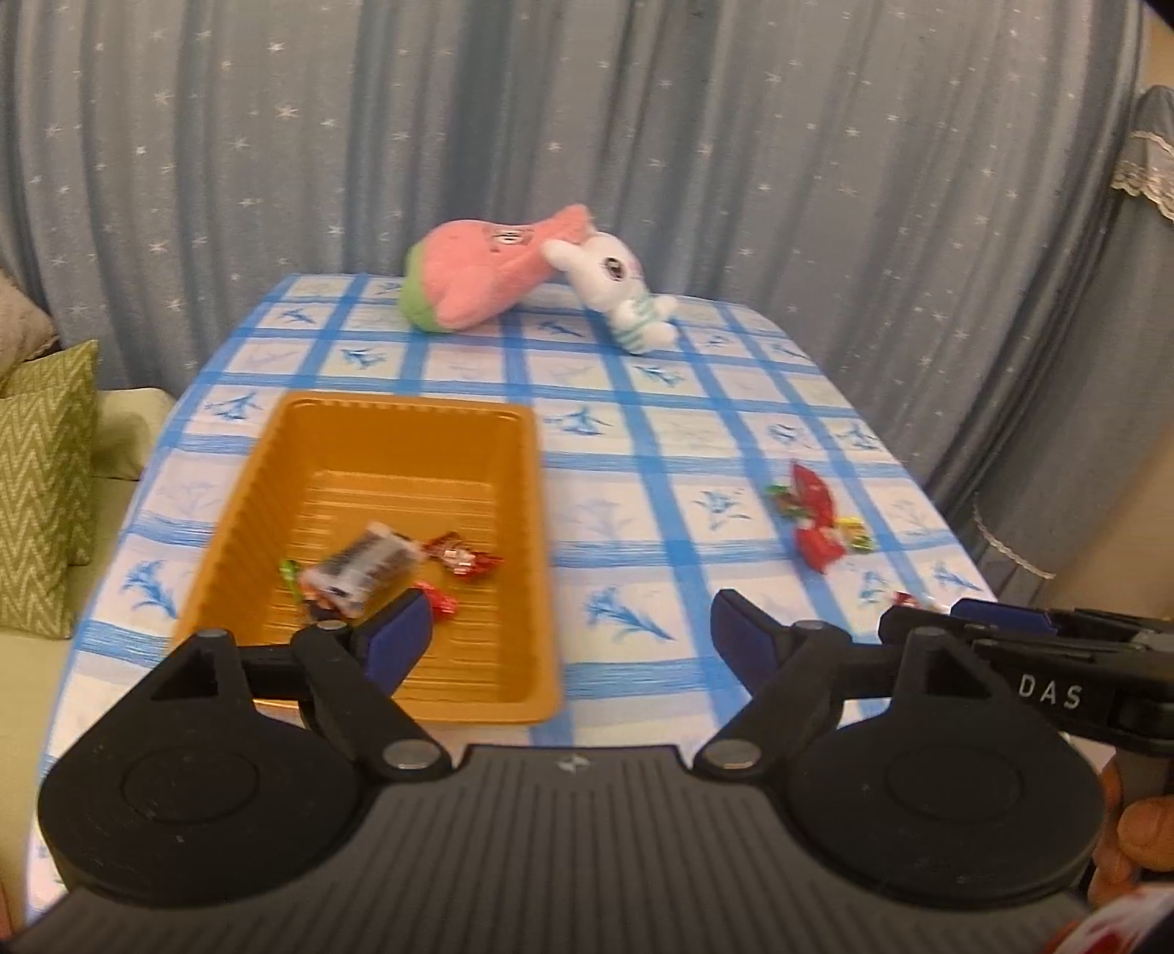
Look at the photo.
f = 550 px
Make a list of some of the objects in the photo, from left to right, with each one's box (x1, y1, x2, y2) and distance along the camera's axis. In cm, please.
- gray curtain: [0, 0, 1140, 503], 85.8 cm
- orange plastic tray: [175, 392, 560, 723], 43.0 cm
- clear plastic snack package: [299, 522, 423, 618], 31.0 cm
- pink plush toy: [399, 205, 592, 332], 57.9 cm
- red wrapped candy: [413, 580, 459, 620], 34.6 cm
- red wrapped candy: [423, 532, 503, 578], 37.7 cm
- white plush bunny: [541, 232, 677, 354], 59.5 cm
- red wrapped candy: [790, 462, 847, 573], 42.8 cm

